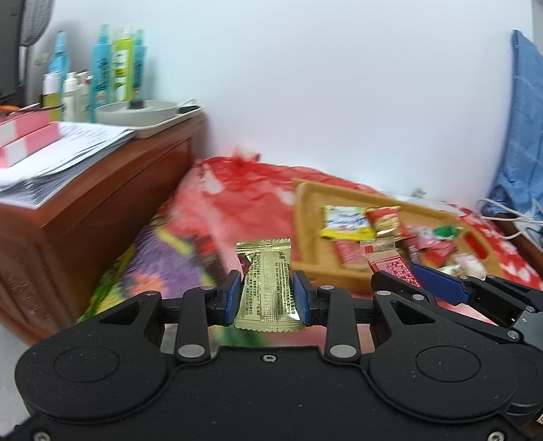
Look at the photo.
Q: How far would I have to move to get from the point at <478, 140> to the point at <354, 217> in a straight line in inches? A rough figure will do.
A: 24
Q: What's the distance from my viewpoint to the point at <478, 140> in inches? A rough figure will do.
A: 23
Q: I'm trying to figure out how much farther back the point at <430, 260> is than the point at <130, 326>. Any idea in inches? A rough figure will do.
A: 10
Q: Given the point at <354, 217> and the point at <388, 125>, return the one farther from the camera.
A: point at <388, 125>
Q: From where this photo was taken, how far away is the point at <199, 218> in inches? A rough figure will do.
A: 14
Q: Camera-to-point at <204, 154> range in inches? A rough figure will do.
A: 26
